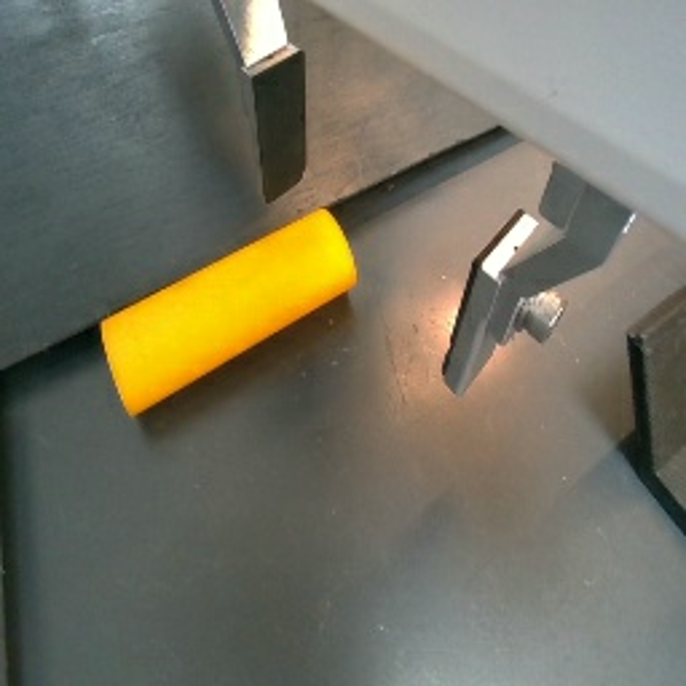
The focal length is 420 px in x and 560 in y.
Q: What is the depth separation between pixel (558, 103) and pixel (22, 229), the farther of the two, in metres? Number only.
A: 0.102
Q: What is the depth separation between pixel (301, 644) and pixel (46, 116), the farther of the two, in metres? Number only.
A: 0.036
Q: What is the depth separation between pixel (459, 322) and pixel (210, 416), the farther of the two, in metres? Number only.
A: 0.045
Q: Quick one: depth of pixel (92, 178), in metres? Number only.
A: 0.171
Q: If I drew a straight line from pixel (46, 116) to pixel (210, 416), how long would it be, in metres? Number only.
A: 0.111
